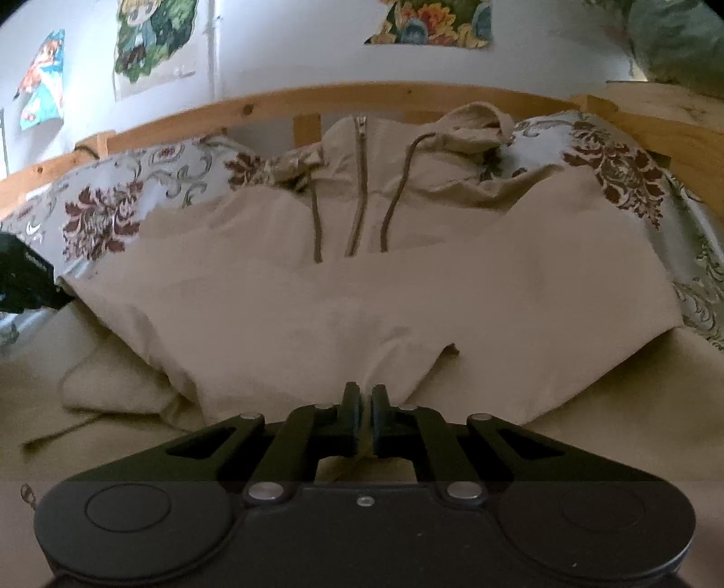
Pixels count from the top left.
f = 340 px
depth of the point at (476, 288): 0.26m
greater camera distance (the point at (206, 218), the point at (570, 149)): the point at (206, 218)
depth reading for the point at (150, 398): 0.17m
